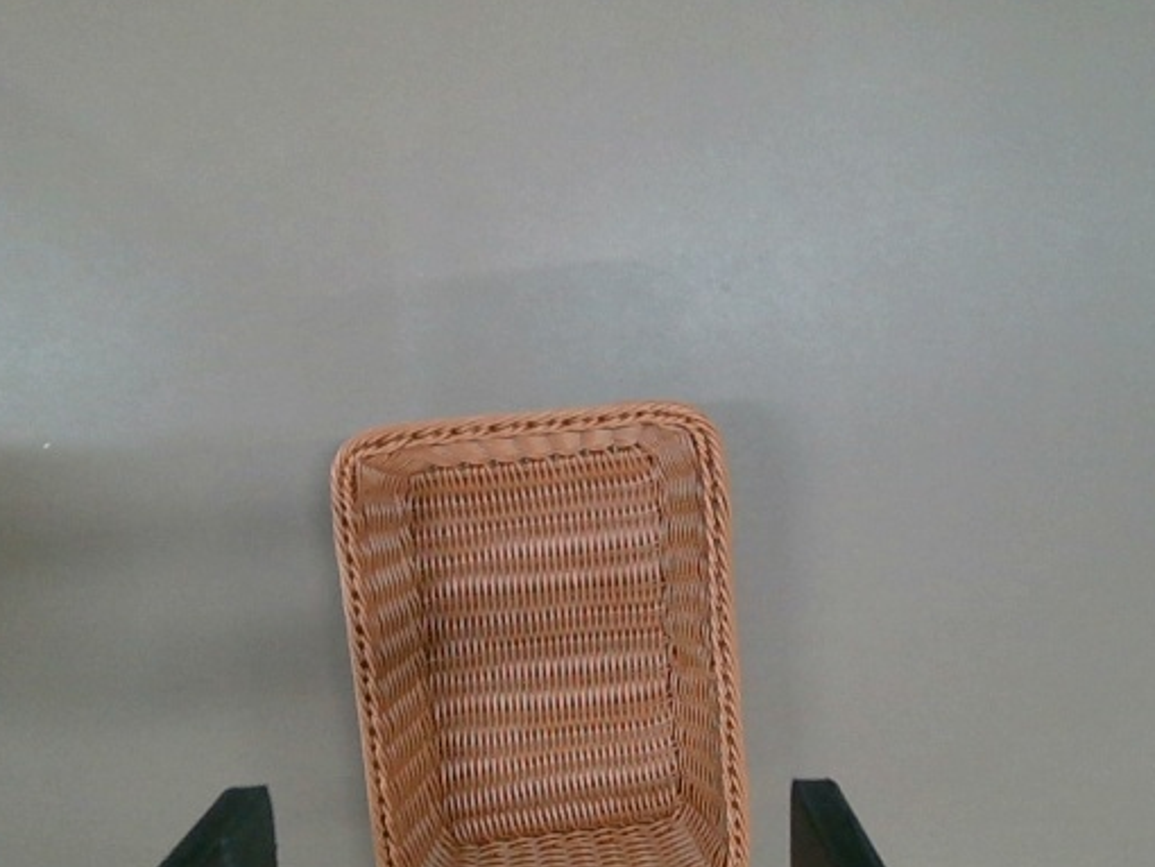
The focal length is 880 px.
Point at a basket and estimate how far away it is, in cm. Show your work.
Pixel: (537, 578)
Opposite edges: (356, 686), (735, 652)
Apparent span = √((735 − 356)² + (686 − 652)²) = 381 px
Real span ≈ 24.2 cm
Distance = focal length × real span ÷ apparent span = 880 × 24.2 ÷ 381 = 55.9 cm
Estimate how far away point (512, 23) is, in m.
0.56
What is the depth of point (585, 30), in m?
0.56
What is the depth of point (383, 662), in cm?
57.1
